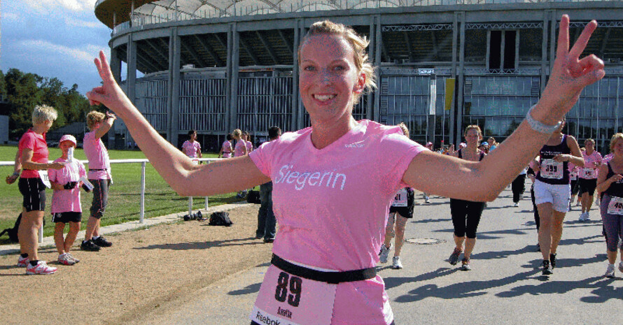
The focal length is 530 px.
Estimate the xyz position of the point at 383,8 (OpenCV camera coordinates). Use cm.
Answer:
(719, -1536, 5306)

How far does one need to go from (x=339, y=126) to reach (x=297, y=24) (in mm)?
56186

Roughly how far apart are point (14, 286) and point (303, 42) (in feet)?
18.1

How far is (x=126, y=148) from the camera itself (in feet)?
228

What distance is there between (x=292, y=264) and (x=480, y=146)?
66.4ft

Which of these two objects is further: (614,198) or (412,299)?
(614,198)

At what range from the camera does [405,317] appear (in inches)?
207

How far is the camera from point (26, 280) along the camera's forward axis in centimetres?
633

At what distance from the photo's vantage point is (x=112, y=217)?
1216cm

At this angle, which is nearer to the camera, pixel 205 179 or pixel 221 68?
pixel 205 179

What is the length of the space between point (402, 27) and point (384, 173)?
179 feet

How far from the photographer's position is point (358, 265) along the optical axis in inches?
75.9

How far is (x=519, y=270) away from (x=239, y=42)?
56600 mm

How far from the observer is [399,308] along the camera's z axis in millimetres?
5594

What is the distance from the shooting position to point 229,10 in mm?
65312

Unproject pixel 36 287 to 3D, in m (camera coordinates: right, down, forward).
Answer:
(-3.10, 1.42, 6.04)

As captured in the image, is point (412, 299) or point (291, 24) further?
point (291, 24)

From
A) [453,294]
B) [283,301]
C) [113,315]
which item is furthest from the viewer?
[453,294]

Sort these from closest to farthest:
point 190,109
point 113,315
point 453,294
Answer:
point 113,315
point 453,294
point 190,109

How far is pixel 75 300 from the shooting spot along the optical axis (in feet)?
18.2

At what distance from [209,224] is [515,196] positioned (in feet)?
34.3

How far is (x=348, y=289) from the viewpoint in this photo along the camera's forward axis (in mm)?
1907

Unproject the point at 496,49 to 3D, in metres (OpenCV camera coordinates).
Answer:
(18.43, -11.29, 53.22)
